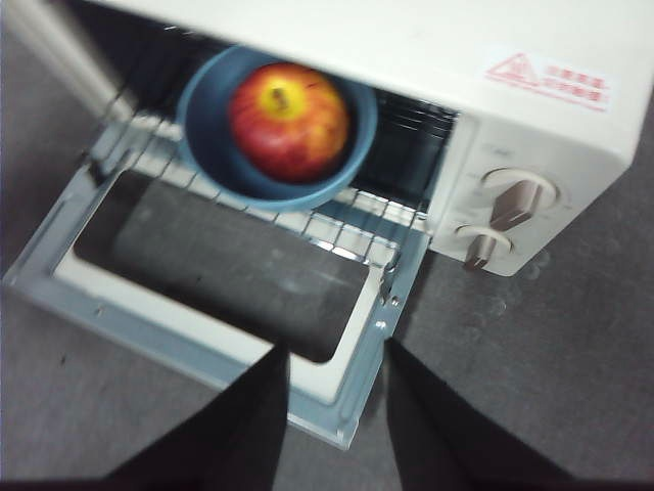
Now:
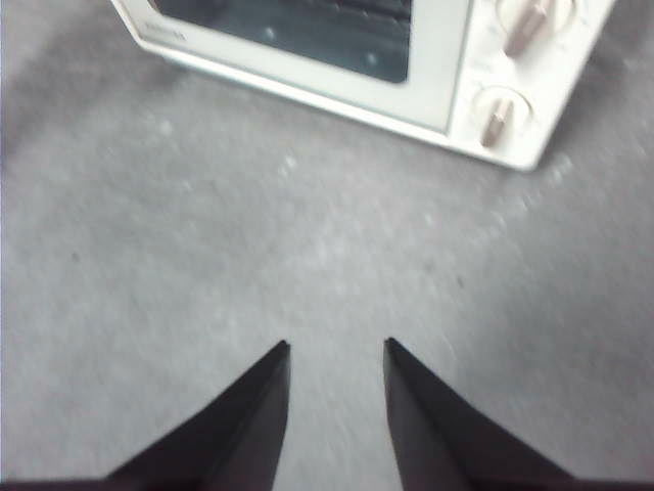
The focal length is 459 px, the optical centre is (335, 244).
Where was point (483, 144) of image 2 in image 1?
[467, 271]
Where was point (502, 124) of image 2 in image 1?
[485, 262]
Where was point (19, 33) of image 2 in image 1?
out of view
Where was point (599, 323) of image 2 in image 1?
[574, 427]
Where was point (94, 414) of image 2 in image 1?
out of view
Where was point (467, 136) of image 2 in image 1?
[450, 248]
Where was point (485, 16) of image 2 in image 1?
[470, 185]
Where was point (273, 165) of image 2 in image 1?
[257, 260]
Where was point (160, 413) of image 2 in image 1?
out of view
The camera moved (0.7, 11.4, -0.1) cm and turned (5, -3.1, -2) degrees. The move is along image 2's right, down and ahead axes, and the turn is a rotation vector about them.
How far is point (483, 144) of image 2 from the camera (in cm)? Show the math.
In image 1: (467, 271)
Lens distortion: small
Without the rotation = (467, 271) rotated by (-5, 3.1, 2) degrees = (494, 318)
Shift in y = 318 - 144 = 174 px
Pixels from centre = 318 - 244 = 74 px
Depth = (focal length × move down - pixels from centre × move ahead) / shift = (459 × 11.4 - 74 × (-0.1)) / 174 = (5232.6 - (-7.4)) / 174 = 5240 / 174 = 30.1 cm
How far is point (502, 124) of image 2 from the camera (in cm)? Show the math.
In image 1: (485, 262)
Lens distortion: small
Without the rotation = (485, 262) rotated by (-5, 3.1, 2) degrees = (513, 309)
Shift in y = 309 - 124 = 185 px
Pixels from centre = 309 - 244 = 65 px
Depth = (focal length × move down - pixels from centre × move ahead) / shift = (459 × 11.4 - 65 × (-0.1)) / 185 = (5232.6 - (-6.5)) / 185 = 5239.1 / 185 = 28.3 cm
